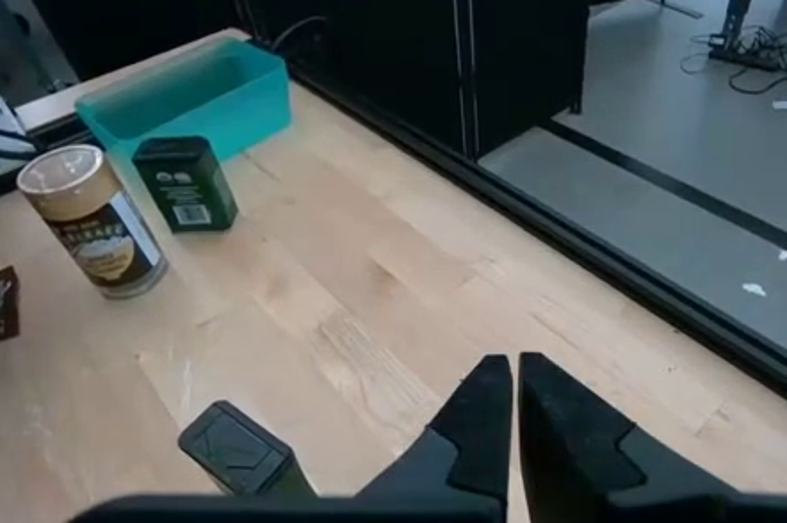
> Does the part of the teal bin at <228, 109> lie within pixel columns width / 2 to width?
no
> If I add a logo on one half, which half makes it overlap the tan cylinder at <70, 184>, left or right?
left
